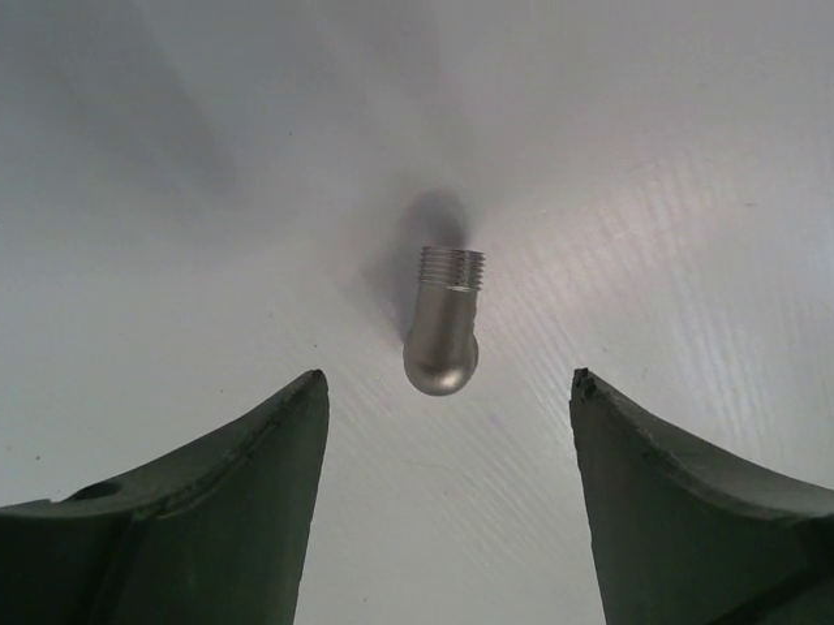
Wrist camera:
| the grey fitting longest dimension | 5 cm |
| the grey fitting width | 2 cm |
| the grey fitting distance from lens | 17 cm |
